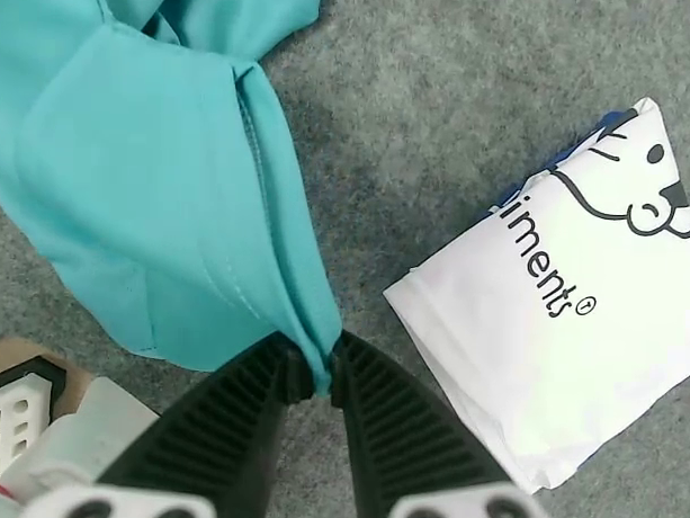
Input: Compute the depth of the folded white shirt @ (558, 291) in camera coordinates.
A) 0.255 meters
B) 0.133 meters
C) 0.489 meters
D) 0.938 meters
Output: A
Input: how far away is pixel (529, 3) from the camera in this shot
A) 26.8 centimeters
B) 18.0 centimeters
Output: A
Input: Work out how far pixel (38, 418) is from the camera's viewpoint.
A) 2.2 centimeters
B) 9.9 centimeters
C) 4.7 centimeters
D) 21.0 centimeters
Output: D
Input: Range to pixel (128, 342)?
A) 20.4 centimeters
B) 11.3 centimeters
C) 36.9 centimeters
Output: A
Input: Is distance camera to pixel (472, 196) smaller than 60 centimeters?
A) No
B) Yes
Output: B
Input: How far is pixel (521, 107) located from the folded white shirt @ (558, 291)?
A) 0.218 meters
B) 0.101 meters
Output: B
